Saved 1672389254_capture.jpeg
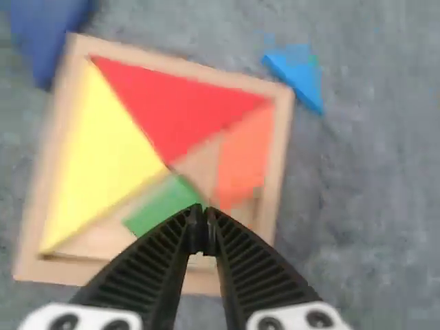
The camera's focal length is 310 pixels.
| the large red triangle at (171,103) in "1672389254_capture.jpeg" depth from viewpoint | 6.6 in |
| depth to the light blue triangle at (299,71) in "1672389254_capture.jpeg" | 7.3 in |
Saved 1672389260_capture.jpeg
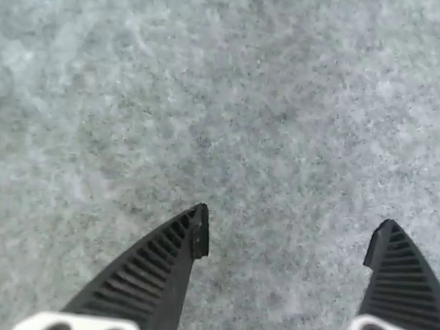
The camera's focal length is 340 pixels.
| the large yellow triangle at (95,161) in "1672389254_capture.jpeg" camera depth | 6.2 in |
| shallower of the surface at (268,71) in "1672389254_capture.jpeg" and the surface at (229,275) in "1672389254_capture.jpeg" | the surface at (229,275) in "1672389254_capture.jpeg" |
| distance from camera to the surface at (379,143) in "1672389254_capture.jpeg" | 7.9 in |
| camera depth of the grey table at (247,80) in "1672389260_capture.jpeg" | 5.8 in |
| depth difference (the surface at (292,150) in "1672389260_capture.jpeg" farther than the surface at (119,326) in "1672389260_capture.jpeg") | 3.0 in |
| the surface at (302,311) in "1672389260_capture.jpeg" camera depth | 5.8 in |
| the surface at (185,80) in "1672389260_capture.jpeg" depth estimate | 5.6 in |
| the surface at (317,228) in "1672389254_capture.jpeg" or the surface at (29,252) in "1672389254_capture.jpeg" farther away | the surface at (317,228) in "1672389254_capture.jpeg" |
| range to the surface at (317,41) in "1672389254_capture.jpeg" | 7.7 in |
